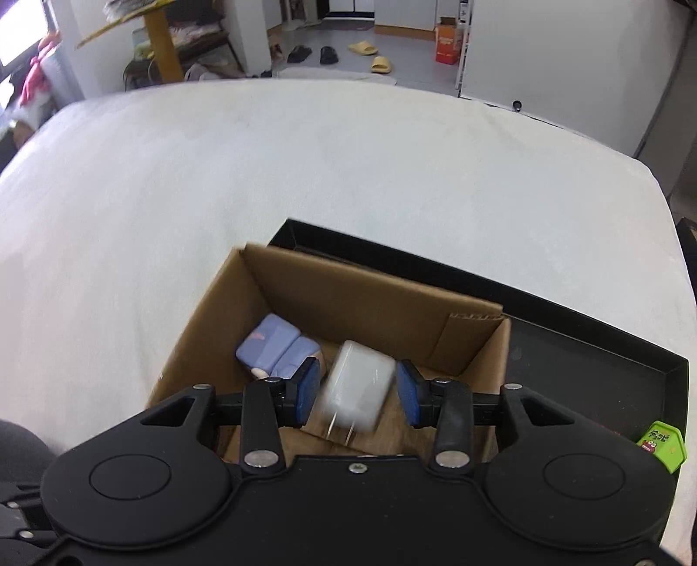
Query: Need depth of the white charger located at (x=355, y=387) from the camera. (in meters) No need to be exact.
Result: 0.21 m
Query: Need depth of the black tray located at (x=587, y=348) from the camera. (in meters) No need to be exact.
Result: 0.24 m
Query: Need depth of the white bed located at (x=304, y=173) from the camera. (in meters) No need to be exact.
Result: 0.37 m
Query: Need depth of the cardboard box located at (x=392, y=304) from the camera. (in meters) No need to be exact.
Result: 0.18 m
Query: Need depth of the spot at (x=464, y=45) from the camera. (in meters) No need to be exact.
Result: 1.16 m
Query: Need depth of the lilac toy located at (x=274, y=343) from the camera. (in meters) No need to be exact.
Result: 0.20 m
